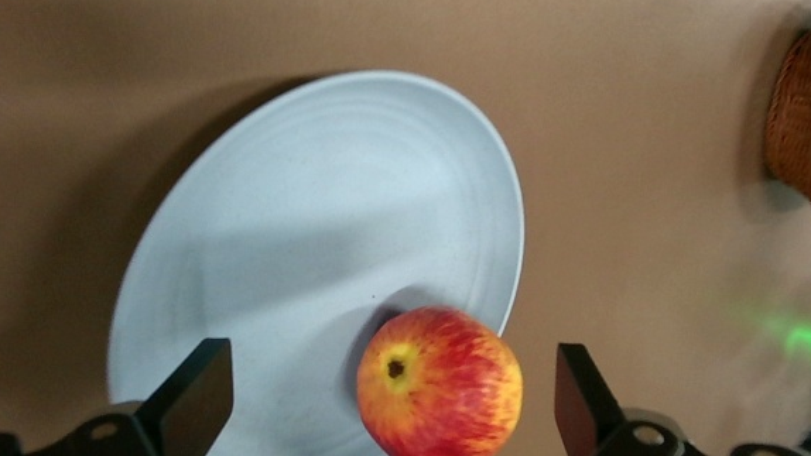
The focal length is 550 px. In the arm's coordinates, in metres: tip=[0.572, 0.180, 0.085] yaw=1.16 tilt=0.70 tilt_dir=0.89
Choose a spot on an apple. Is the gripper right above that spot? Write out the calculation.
Apple: at (440, 380)
Going straight down, the gripper lands at: (275, 278)
Offset right in the picture ≈ 0.046 m
Offset up in the picture ≈ -0.044 m
Picture right, in the arm's axes = (cos(yaw), sin(yaw)) = (cos(1.16), sin(1.16)) = (0.399, 0.917)
Picture up, in the arm's axes = (-sin(yaw), cos(yaw)) = (-0.917, 0.399)
Move = offset right * picture right + offset up * picture up = 0.046 * (0.399, 0.917) + (-0.044) * (-0.917, 0.399) = (0.059, 0.025) m
New position = tip + move = (0.572, 0.180) + (0.059, 0.025) = (0.631, 0.205) m
Distance to move = sqrt(0.059^2 + 0.025^2) = 0.064 m
Lined up (within 0.02 m)? 0.064 >= 0.02, so no
